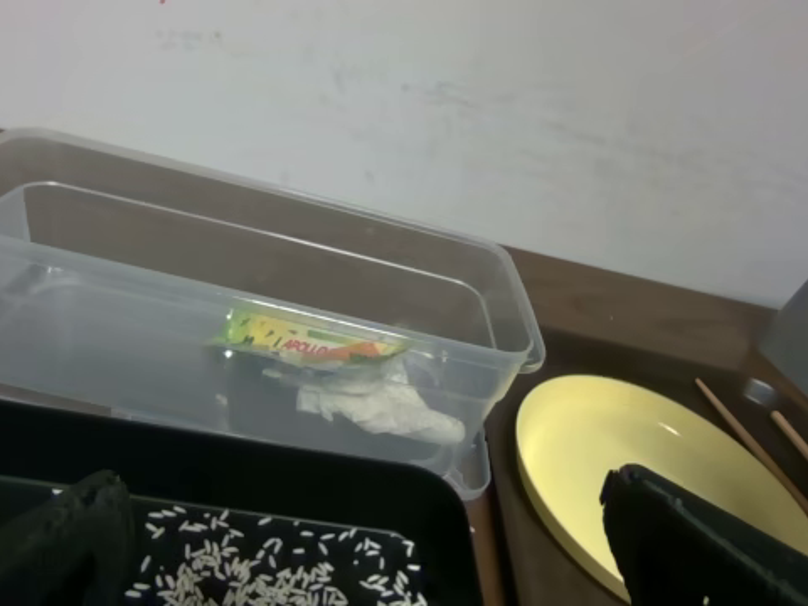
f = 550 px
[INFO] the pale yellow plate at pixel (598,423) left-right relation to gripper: right
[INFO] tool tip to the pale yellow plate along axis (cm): 23.9
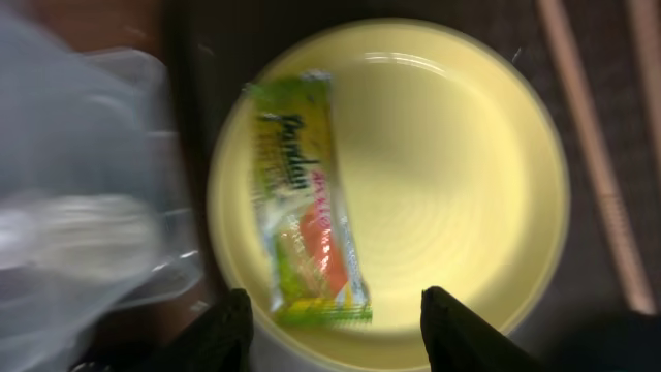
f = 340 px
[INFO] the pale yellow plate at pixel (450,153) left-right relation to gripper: right
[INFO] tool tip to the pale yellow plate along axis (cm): 10.5
